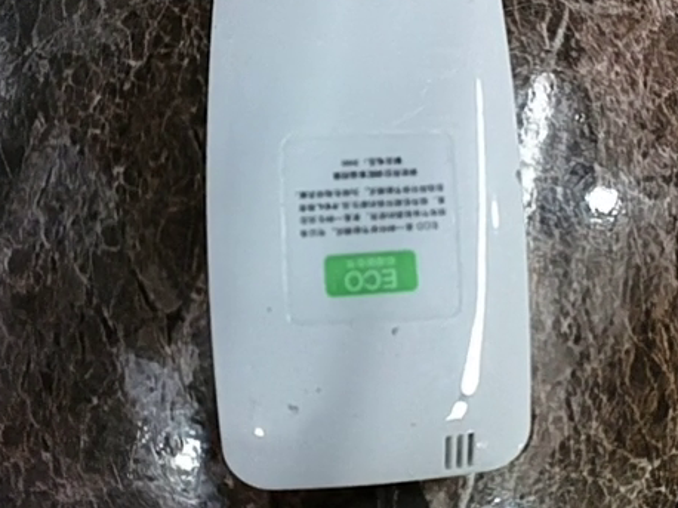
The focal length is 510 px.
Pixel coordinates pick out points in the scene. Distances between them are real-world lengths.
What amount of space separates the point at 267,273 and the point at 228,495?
0.171ft

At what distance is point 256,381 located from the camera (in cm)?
8.1

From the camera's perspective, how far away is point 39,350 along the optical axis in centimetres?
9.7

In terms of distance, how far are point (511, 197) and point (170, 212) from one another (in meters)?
0.065

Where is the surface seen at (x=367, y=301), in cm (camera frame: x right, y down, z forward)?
(0.5, 0.8, 8.1)

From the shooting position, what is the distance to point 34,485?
0.316 ft

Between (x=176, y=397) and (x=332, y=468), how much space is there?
0.036m

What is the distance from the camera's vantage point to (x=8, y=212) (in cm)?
9.7

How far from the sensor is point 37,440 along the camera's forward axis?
0.096 m

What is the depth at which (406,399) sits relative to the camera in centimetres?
8.1

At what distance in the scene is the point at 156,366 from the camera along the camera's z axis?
0.320 ft

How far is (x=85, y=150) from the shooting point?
0.097 metres

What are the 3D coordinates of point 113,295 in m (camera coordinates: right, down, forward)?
(-0.046, 0.009, 0.097)

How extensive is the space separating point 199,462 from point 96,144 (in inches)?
2.72

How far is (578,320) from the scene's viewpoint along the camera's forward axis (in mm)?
100

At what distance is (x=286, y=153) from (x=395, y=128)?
1.8 centimetres

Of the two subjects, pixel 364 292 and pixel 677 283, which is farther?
pixel 677 283

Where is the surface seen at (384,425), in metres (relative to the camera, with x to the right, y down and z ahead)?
(0.007, 0.029, 0.081)

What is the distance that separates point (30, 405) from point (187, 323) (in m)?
0.044
